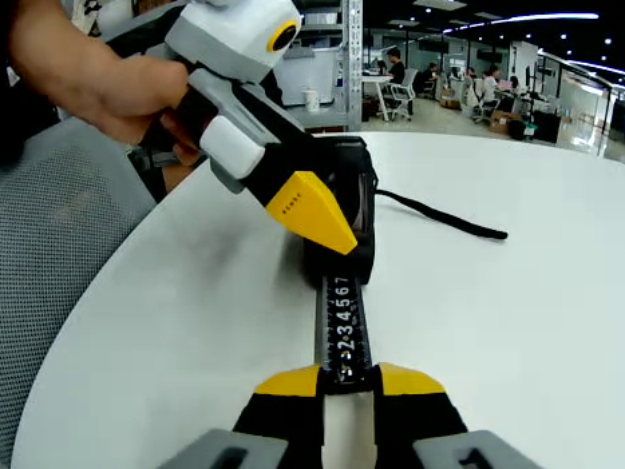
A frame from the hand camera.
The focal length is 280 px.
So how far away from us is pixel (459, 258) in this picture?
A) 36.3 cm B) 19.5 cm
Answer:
B) 19.5 cm
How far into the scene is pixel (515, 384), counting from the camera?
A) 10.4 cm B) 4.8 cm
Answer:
A) 10.4 cm
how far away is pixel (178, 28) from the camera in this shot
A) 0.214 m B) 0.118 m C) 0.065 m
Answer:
B) 0.118 m
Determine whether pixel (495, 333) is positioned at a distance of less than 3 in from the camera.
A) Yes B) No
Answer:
B) No
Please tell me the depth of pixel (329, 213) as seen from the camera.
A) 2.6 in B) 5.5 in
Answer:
B) 5.5 in
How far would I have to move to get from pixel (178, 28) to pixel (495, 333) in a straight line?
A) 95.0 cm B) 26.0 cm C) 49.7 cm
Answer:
B) 26.0 cm
